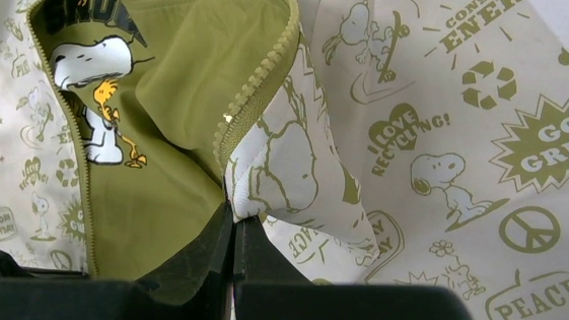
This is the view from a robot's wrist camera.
The zipper teeth near (256, 83) sits 5 cm from the gripper's fingertips.
